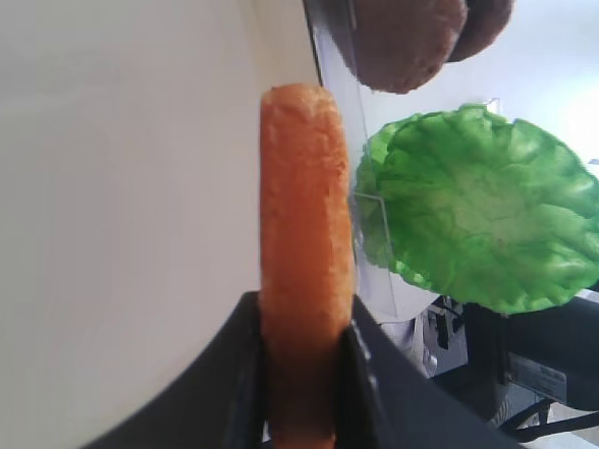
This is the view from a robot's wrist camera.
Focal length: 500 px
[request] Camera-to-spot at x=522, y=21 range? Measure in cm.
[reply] Approximately 39.1 centimetres
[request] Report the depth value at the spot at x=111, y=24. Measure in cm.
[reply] Approximately 18.4 centimetres
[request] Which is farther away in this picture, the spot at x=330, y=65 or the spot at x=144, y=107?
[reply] The spot at x=330, y=65
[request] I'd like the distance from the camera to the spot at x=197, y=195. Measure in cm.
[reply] Approximately 22.3 centimetres
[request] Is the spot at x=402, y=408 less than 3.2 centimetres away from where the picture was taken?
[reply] No
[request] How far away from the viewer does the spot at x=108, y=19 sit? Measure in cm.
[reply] Approximately 18.2 centimetres
